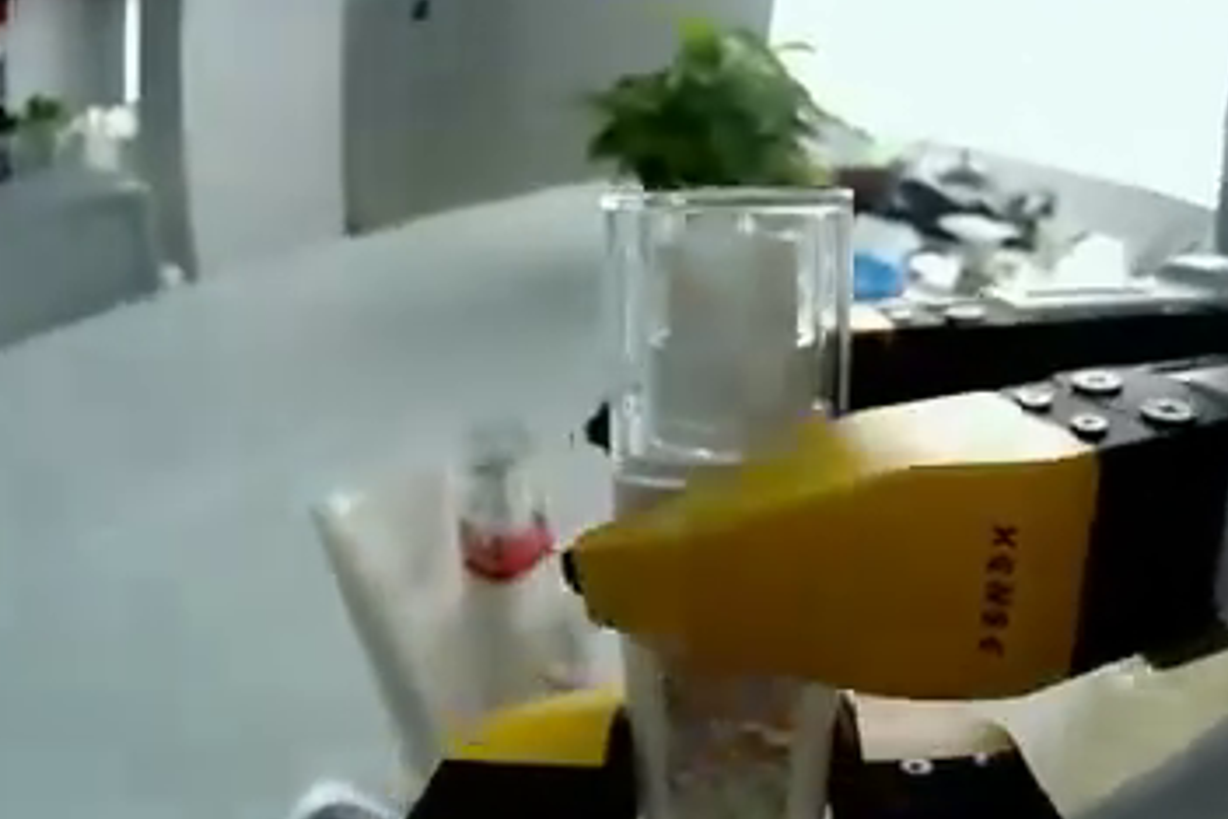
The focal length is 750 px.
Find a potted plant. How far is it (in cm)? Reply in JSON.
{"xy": [718, 117], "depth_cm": 94.0}
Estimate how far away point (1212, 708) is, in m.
0.348
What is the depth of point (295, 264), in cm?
101.4
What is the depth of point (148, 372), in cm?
64.9
